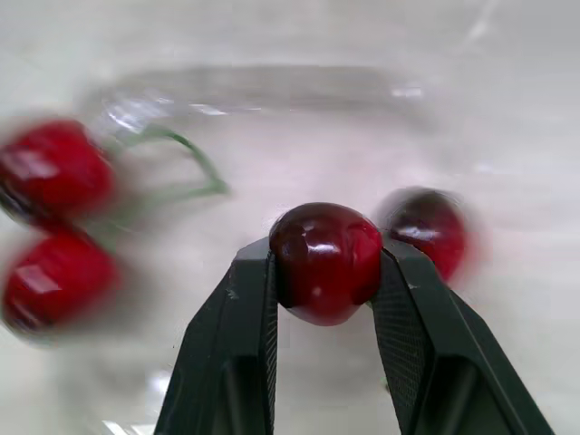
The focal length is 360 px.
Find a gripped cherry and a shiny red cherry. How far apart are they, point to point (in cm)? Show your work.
Gripped cherry: at (55, 174), depth ≈ 9.5 cm
Shiny red cherry: at (324, 245), depth ≈ 8.2 cm
Gap across the image ≈ 7.4 cm
Depth gap = 9.5 - 8.2 = 1.3 cm
Straight-line distance = sqrt(gap across the image^2 + depth gap^2) = sqrt(7.4^2 + 1.3^2) = 7.5 cm
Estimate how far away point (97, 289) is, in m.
0.102
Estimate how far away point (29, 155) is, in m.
0.093
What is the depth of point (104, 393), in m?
0.119
